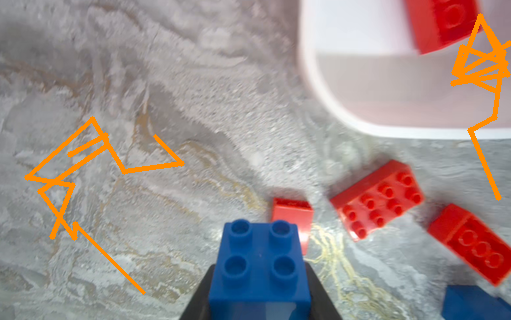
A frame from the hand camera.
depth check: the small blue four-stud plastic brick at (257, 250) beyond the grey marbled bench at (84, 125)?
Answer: no
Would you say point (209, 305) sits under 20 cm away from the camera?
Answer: yes
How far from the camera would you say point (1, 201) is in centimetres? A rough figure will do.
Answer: approx. 19 cm
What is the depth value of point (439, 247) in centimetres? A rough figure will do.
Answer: approx. 20 cm
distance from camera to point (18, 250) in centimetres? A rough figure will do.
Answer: approx. 20 cm
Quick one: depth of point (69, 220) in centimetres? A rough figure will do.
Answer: approx. 19 cm
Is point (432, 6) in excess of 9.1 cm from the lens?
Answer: yes
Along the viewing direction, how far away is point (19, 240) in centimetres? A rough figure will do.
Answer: approx. 20 cm
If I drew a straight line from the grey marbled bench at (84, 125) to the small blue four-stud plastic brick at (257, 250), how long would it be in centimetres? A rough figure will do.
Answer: approx. 17 cm
